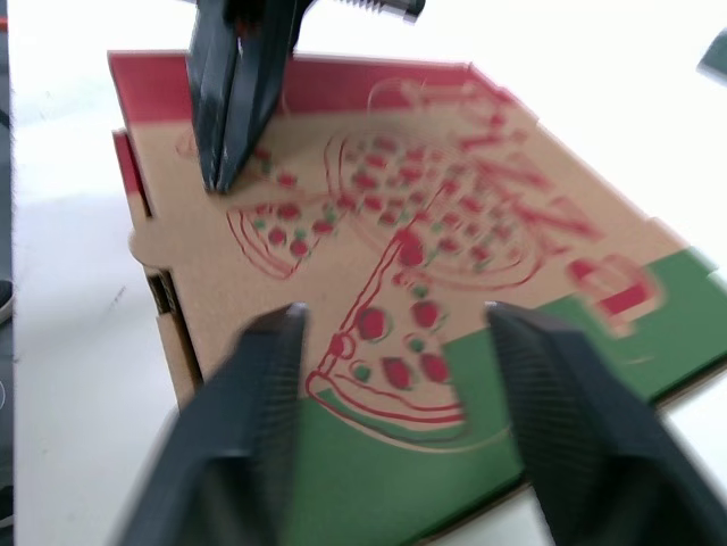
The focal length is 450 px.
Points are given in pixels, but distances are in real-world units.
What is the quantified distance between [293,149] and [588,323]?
4.92 inches

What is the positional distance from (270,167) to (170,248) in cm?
5.7

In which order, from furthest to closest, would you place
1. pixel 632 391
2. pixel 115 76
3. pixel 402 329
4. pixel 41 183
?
pixel 41 183 > pixel 115 76 > pixel 402 329 > pixel 632 391

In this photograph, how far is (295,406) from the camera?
0.264 ft

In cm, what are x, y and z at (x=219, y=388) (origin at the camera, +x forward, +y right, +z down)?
(6.6, -2.2, 1.7)

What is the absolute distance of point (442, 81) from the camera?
0.248m

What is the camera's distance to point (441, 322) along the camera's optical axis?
136 millimetres

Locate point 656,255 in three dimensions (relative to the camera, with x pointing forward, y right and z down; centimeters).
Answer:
(17.7, 11.6, -0.8)

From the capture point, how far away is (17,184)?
0.897ft

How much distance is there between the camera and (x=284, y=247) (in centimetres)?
13.3

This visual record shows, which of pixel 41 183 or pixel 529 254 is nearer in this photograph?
pixel 529 254

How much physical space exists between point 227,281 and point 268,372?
5.9cm

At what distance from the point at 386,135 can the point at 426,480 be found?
0.149 metres

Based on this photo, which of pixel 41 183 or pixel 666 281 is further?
pixel 41 183

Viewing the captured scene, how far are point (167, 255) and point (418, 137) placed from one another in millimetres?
128

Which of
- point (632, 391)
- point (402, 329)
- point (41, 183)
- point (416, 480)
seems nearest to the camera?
point (632, 391)

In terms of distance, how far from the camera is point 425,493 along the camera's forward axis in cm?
9.4

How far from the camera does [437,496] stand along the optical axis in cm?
9.4

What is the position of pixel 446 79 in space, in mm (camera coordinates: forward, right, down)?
(250, 45, -110)

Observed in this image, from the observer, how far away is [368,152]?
0.619 ft

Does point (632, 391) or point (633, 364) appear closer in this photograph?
point (632, 391)

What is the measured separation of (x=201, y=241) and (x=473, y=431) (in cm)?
8.9

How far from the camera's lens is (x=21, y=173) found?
27.9cm
